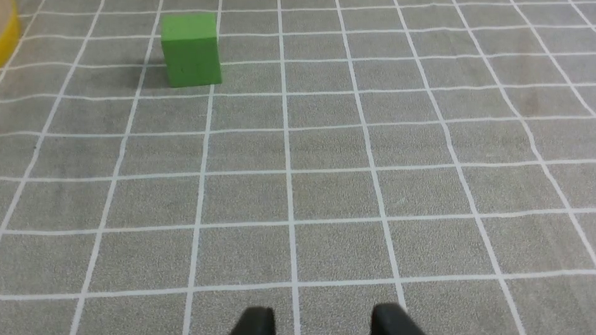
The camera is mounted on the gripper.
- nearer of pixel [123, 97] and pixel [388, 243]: pixel [388, 243]
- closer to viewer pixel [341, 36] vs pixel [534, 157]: pixel [534, 157]
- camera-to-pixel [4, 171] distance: 32.2 cm
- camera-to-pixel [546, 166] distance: 33.0 cm
